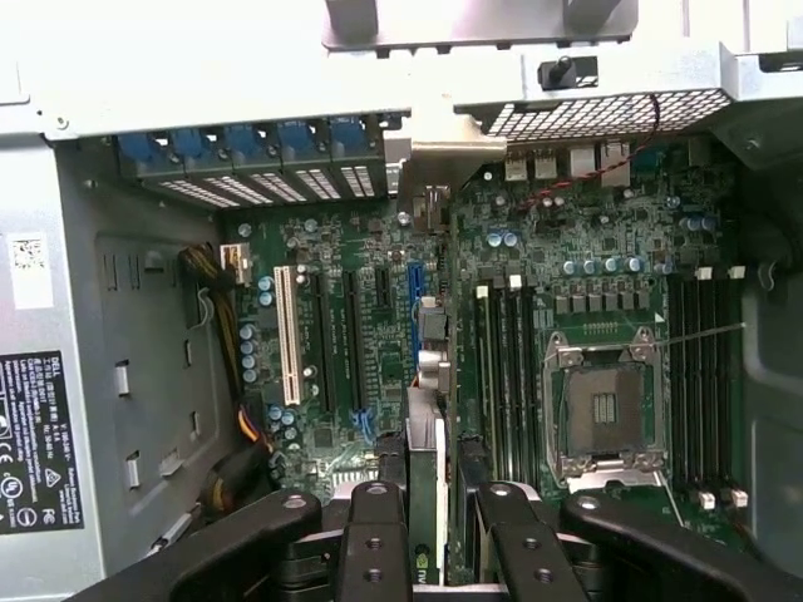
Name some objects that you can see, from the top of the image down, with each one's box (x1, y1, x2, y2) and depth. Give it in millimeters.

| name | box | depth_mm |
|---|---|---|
| green motherboard | [225, 142, 744, 546] | 315 |
| black cable bundle | [178, 243, 274, 452] | 244 |
| metal cpu socket | [565, 365, 646, 457] | 317 |

